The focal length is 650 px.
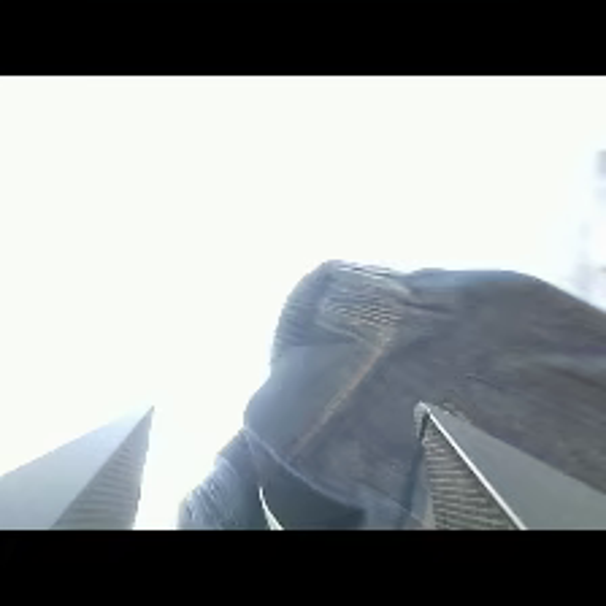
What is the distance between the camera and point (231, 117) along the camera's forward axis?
0.384 meters

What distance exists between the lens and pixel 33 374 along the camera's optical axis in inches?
14.04

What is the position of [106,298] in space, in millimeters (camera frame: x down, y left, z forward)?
(-8, 98, 365)

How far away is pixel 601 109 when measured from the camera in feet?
1.338

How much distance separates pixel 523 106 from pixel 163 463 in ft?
0.998

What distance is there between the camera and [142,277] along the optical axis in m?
0.368

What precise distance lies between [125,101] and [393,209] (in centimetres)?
16.9

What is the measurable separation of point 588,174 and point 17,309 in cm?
35.2

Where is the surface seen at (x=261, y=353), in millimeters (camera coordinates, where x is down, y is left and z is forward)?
(23, 12, 373)

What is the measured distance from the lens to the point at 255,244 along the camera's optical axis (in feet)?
1.237

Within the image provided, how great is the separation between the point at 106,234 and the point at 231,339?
92 millimetres

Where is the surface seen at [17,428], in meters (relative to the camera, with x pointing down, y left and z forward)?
(0.063, 0.144, 0.354)

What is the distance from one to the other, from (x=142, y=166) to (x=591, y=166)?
0.910 feet

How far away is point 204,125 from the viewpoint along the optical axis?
15.01 inches

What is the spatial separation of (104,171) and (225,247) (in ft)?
0.266

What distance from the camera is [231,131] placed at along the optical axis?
38.3 centimetres

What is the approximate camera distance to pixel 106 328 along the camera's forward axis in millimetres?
363

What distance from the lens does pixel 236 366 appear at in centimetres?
37.1
